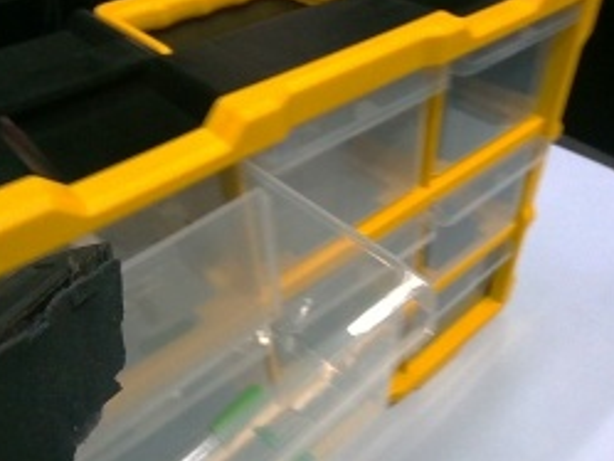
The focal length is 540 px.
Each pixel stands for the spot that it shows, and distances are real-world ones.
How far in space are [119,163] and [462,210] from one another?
0.715 ft

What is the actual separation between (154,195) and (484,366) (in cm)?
37.5

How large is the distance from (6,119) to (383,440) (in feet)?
1.125

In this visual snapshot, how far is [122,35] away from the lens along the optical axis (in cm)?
25.2

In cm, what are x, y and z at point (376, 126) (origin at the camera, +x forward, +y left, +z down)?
(25.6, -3.3, -4.9)

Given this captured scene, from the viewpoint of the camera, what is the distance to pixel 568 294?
517 millimetres

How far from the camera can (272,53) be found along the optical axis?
0.226 metres

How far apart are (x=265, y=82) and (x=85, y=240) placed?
0.086m

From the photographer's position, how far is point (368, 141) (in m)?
0.259

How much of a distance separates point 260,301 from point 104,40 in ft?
0.462

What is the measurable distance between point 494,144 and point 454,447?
0.771 ft

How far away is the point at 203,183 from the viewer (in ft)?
0.667

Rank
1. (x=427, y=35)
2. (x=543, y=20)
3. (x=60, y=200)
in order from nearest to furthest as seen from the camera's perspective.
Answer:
1. (x=60, y=200)
2. (x=427, y=35)
3. (x=543, y=20)

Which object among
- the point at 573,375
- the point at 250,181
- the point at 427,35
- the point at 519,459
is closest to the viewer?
the point at 250,181

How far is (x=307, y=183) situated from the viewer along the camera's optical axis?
0.810ft

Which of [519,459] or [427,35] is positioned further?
[519,459]

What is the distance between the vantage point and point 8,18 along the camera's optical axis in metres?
1.415

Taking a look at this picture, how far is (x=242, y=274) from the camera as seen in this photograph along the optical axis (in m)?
0.215

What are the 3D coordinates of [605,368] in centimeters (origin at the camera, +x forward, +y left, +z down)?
(45.3, -26.3, 12.2)

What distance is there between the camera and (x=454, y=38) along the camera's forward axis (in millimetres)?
245

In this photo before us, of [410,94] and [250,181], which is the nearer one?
[250,181]

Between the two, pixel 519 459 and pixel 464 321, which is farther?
pixel 464 321

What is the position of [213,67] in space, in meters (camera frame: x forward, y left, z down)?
(0.215, 0.037, -0.064)
